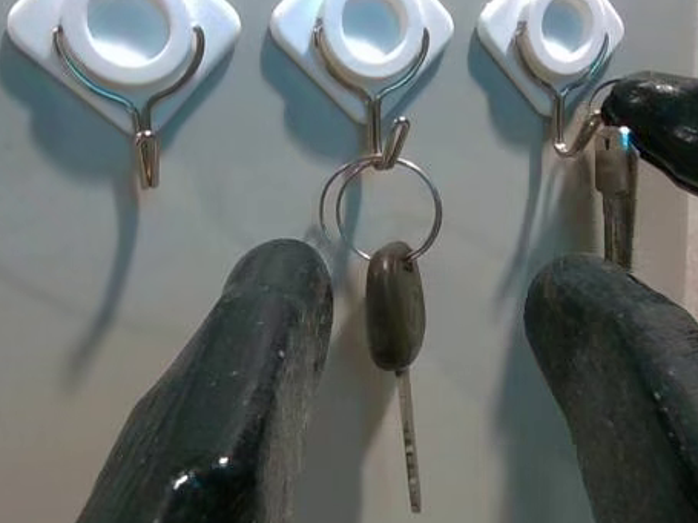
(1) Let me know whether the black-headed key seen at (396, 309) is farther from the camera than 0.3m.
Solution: no
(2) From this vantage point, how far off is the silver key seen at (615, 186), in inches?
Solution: Depth: 6.9in.
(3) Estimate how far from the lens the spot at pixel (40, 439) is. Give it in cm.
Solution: Its depth is about 16.3cm.
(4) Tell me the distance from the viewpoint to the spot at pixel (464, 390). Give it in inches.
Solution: It's about 8.0in away.
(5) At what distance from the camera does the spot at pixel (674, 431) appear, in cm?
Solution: Around 6.1cm.
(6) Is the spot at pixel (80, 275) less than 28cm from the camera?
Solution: yes
